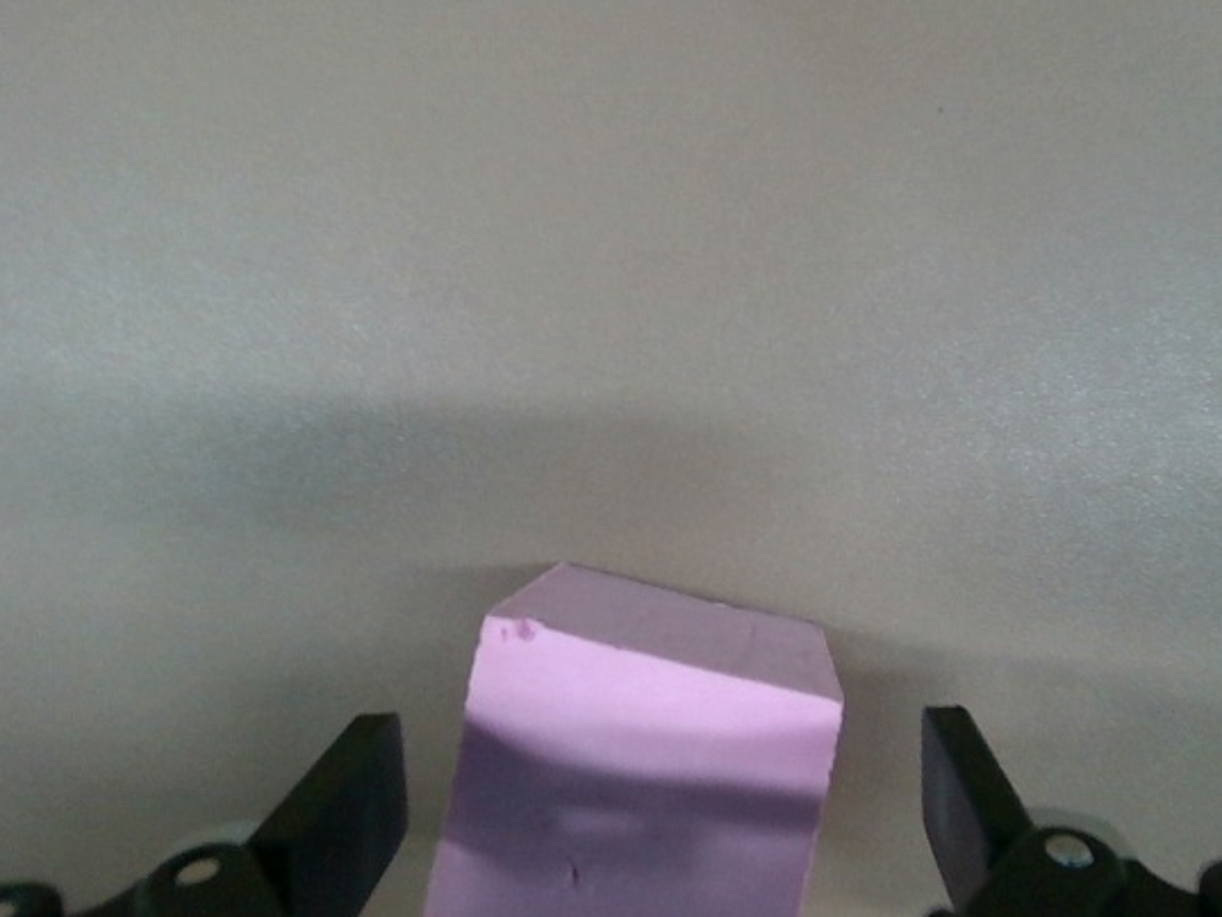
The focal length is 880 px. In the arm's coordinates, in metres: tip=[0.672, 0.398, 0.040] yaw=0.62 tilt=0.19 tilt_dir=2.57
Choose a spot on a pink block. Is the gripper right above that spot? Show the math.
Pink block: pixel (640, 786)
Spot straight below the gripper: (666, 720)
Error right in the picture: about -0.002 m
Error up in the picture: about -0.006 m
Picture right, in the arm's axes = (cos(yaw), sin(yaw)) = (cos(0.62), sin(0.62)) = (0.814, 0.581)
Picture up, in the arm's axes = (-sin(yaw), cos(yaw)) = (-0.581, 0.814)
Move = error right * picture right + error up * picture up = -0.002 * (0.814, 0.581) + (-0.006) * (-0.581, 0.814) = (0.002, -0.006) m
Target = tip + move = (0.672, 0.398) + (0.002, -0.006) = (0.674, 0.392) m
Distance to move = sqrt(0.002^2 + (-0.006)^2) = 0.006 m
Lined up (within 0.02 m)? 0.006 < 0.02, so yes
